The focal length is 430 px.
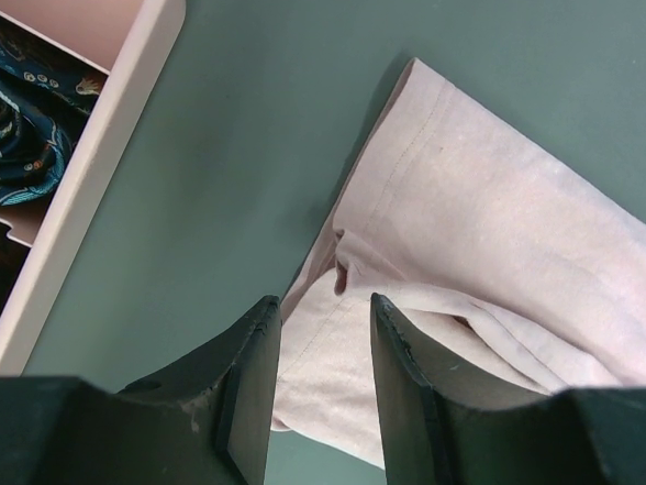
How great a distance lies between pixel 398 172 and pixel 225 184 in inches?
3.52

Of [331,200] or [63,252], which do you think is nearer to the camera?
[63,252]

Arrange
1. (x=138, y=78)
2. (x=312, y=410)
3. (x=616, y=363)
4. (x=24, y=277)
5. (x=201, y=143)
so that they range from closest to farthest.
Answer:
(x=24, y=277) < (x=138, y=78) < (x=201, y=143) < (x=312, y=410) < (x=616, y=363)

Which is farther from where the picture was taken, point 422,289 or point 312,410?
point 312,410

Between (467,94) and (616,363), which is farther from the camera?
(616,363)

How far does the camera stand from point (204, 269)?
0.224 meters

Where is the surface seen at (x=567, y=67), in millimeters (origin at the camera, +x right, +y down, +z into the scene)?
(134, -96, 235)

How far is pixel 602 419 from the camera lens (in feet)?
0.104

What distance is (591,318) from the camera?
0.887 feet

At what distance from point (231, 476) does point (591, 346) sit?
0.909ft

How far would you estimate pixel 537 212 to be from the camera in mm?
247

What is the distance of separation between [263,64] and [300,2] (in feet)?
0.109

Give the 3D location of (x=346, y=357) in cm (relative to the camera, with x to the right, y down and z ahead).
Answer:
(1.3, 6.7, 24.6)

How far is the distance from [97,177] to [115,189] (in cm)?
2.5

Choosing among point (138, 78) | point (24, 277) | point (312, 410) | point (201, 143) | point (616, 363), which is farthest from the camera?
point (616, 363)

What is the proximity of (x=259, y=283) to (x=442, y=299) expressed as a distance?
9.8 cm

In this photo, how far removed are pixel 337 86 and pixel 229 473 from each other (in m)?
0.186

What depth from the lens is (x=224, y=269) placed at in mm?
226

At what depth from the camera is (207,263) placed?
22.4 centimetres

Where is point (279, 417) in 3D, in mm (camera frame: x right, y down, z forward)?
(-25, 101, 247)

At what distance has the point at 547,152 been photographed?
0.241m

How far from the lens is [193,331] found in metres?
0.231

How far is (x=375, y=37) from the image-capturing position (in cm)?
21.3
